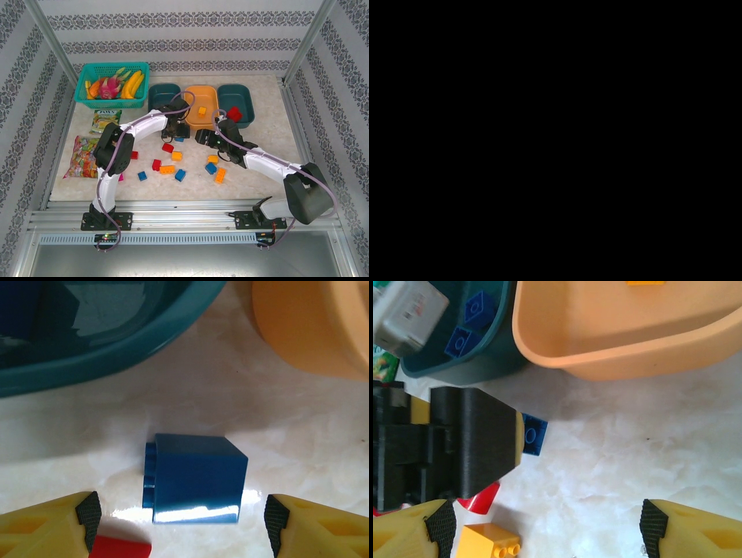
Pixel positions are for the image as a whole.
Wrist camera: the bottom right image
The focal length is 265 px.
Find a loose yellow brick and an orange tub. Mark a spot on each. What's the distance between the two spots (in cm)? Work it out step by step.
Loose yellow brick: pixel (487, 548), depth ≈ 20.1 cm
Orange tub: pixel (614, 337), depth ≈ 21.6 cm
Offset in the image plane ≈ 19.4 cm
Depth offset = 21.6 - 20.1 = 1.5 cm
Distance = √(offset in the image plane² + depth offset²) = √(19.4² + 1.5²) = 19.5 cm
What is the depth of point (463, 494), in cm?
13.8
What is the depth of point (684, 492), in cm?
16.4
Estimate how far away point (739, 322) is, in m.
0.11
